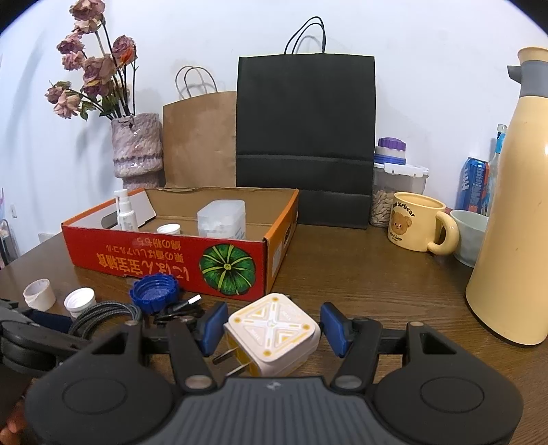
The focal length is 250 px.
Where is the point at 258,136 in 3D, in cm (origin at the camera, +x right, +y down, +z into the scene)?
(-3.0, -20.5, 43.9)

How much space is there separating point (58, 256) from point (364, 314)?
515 millimetres

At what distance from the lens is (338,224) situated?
1.527 ft

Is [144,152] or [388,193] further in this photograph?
[144,152]

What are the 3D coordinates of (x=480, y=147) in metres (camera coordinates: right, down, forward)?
(0.495, -0.243, 0.429)

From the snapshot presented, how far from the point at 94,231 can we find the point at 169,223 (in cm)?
22.4

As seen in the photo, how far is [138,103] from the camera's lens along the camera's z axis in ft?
1.817

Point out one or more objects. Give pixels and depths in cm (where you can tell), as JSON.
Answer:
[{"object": "cream mug", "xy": [416, 223], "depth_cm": 35.5}, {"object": "white cube charger", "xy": [277, 342], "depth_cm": 11.6}, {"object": "cream thermos jug", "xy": [517, 205]}]

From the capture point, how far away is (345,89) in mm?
369

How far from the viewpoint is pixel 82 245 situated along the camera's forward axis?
28.9cm

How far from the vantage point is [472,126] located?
0.416 metres

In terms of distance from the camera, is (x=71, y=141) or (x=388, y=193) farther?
(x=71, y=141)

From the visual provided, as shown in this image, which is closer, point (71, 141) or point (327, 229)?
point (327, 229)

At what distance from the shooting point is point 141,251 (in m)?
0.262

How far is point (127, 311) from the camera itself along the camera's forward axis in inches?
8.71

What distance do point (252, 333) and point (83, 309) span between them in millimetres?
221

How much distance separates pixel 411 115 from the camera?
452 millimetres

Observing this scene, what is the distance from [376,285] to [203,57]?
0.622 meters
